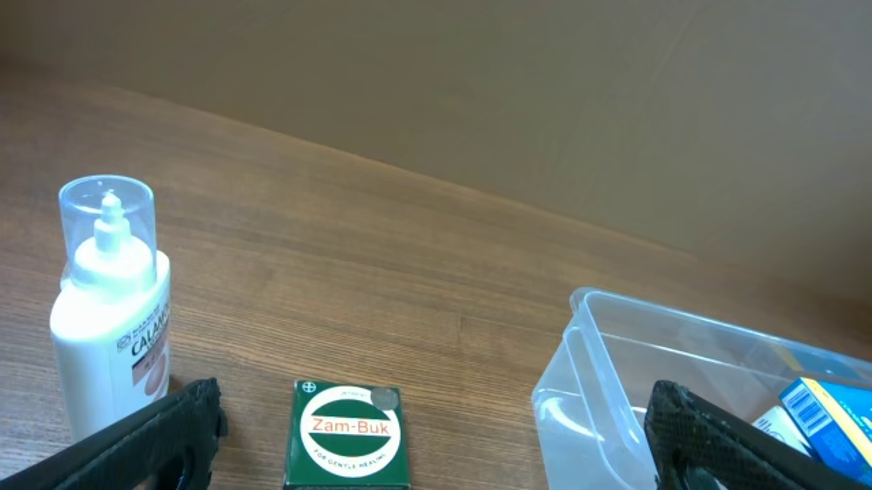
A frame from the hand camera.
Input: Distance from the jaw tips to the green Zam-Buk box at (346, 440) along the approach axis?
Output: 9.6 centimeters ahead.
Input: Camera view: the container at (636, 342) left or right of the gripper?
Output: Right!
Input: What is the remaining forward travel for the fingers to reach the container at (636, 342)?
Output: Approx. 18.5 centimeters.
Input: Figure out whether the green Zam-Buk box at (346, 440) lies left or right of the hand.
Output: left
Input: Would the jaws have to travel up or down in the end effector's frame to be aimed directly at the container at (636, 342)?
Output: Move the gripper down.
